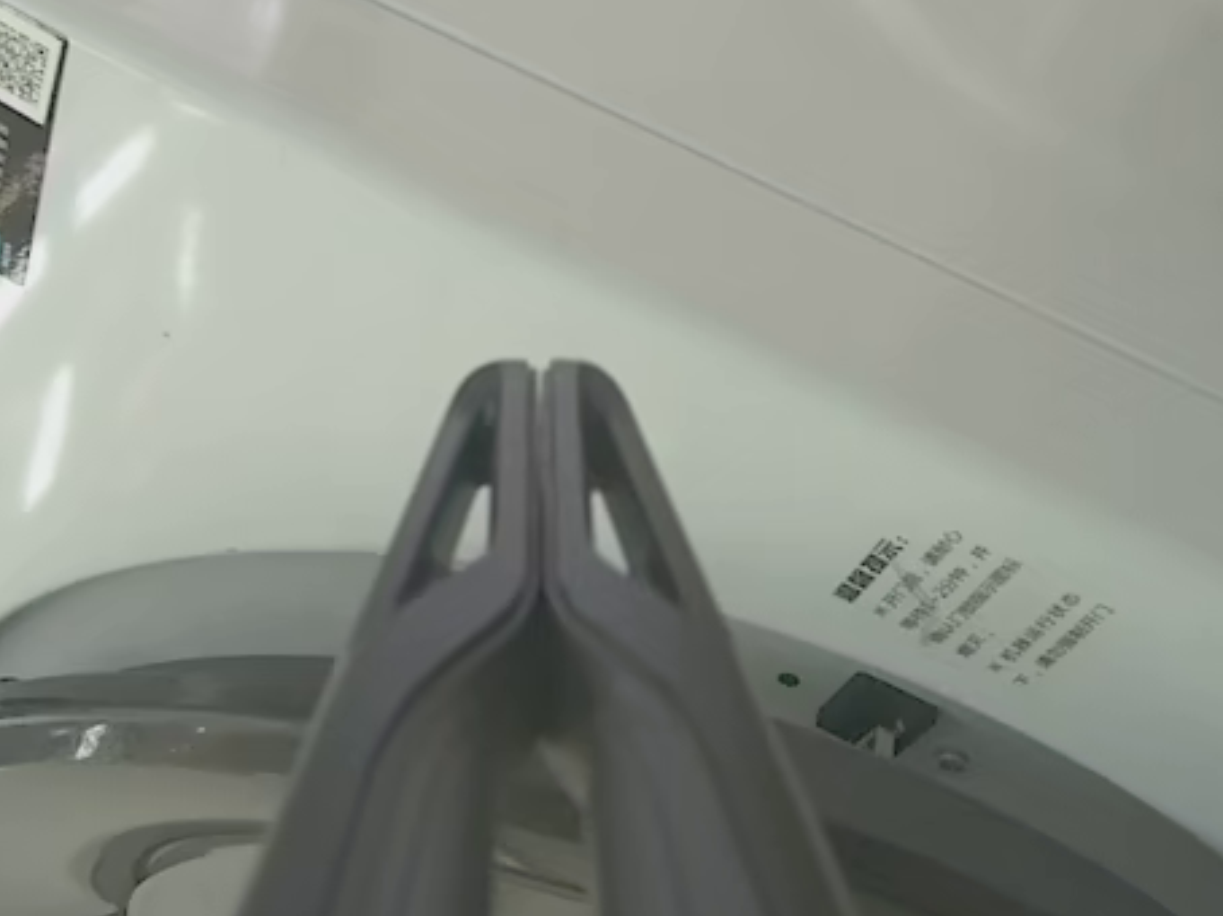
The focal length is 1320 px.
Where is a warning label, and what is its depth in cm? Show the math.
Pixel: (954, 588)
Opposite edges: (864, 555), (1079, 647)
Size in pixels = sqrt((1079 - 864)^2 + (647 - 555)^2) = 234 px
Actual size ≈ 4.5 cm
Depth = focal length * actual size / size in pixels = 1320 * 4.5 / 234 = 25.4 cm
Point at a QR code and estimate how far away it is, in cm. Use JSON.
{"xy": [9, 49], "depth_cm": 24.7}
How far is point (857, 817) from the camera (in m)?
0.237
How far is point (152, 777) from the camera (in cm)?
29.8
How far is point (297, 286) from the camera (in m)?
0.258
